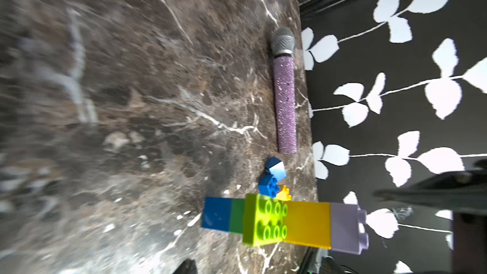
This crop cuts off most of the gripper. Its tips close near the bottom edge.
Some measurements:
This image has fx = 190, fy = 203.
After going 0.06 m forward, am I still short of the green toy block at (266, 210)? No
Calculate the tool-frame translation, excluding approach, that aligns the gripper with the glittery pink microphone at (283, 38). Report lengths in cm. 6 cm to the right / 12 cm up
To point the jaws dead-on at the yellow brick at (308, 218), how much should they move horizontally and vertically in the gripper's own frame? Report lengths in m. 0.04 m to the right / 0.02 m down
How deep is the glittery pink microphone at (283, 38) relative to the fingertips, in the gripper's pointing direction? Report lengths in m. 0.37 m
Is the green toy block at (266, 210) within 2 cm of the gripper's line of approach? Yes
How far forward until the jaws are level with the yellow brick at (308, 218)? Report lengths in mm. 53 mm
